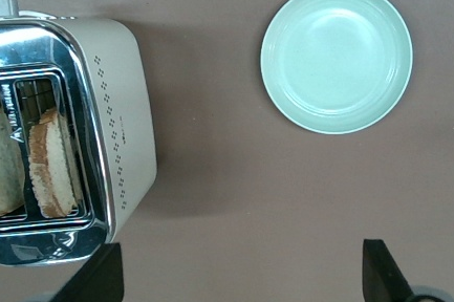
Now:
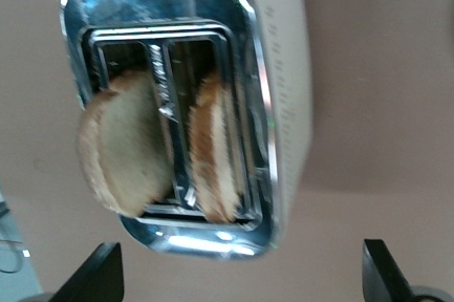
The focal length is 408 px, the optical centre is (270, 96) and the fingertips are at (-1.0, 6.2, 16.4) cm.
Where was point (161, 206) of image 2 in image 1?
[10, 217]
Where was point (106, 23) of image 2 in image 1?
out of view
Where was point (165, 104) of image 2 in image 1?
[14, 130]
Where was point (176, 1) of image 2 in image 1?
[22, 51]
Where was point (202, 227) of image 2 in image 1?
[46, 233]
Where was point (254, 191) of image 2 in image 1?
[88, 196]
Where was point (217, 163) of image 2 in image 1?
[50, 165]
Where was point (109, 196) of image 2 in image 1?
out of view
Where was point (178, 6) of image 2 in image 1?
[23, 55]
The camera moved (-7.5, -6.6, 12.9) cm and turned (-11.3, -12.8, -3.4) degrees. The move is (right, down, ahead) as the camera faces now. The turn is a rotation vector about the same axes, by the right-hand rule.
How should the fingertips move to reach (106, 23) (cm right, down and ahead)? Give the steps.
Same point in image 1: out of view, so can't triangulate
Depth ~ 27.7 cm
Right of the camera = (x - centre x) * depth / focal length = (106 - 270) * 27.7 / 408 = -11.1 cm
Down from the camera = (y - centre y) * depth / focal length = (23 - 96) * 27.7 / 408 = -5.0 cm
Offset = (right, down, depth) - fingertips = (-11.1, -5.0, 27.7) - (-1.0, 6.2, 16.4) = (-10.1, -11.2, 11.3) cm
Between the fingers? no
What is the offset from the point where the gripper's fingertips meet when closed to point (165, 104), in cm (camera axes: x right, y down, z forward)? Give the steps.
Same point in image 1: (14, 130)
Lens distortion: small
Corrected for the turn = (14, 130) rotated by (11.3, 12.8, 3.4) degrees = (127, 38)
Disparity in y = 38 - 104 = -66 px
Pixels from centre = 38 - 96 = -58 px
Depth = (focal length * move down - pixels from centre * move ahead) / disparity = (408 * (-6.6) - (-58) * 12.9) / (-66) = (-2692.8 - (-748.2)) / (-66) = -1944.6 / (-66) = 29.5 cm
Right of the camera = (x - centre x) * depth / focal length = (165 - 270) * 29.5 / 408 = -7.6 cm
Down from the camera = (y - centre y) * depth / focal length = (104 - 96) * 29.5 / 408 = 0.6 cm
Offset = (right, down, depth) - fingertips = (-7.6, 0.6, 29.5) - (-1.0, 6.2, 16.4) = (-6.6, -5.6, 13.1) cm
Between the fingers? no
